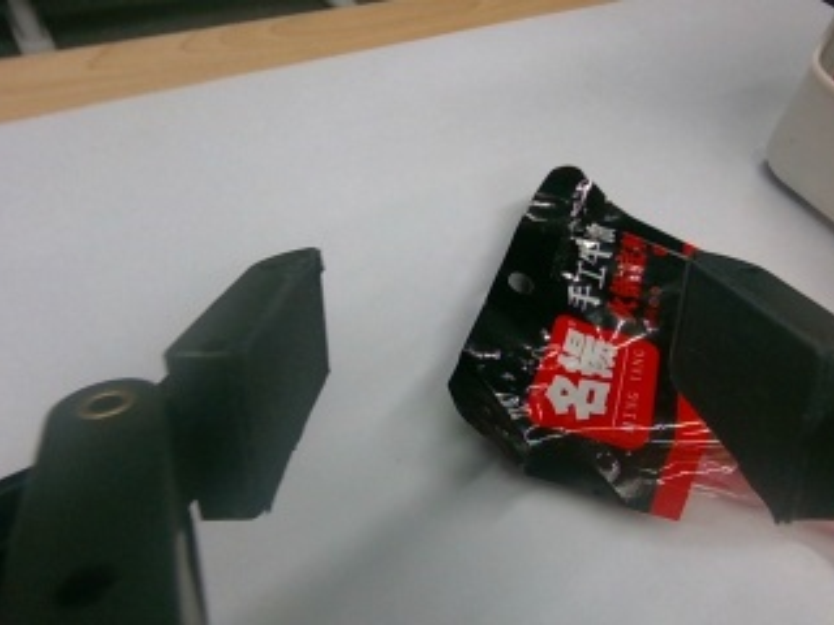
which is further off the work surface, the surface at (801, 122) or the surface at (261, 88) The one that's higher is the surface at (801, 122).
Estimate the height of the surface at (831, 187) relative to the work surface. The surface at (831, 187) is 18 millimeters above the work surface.
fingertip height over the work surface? To bring its tips level with the work surface, the hand must descend 61 millimeters.
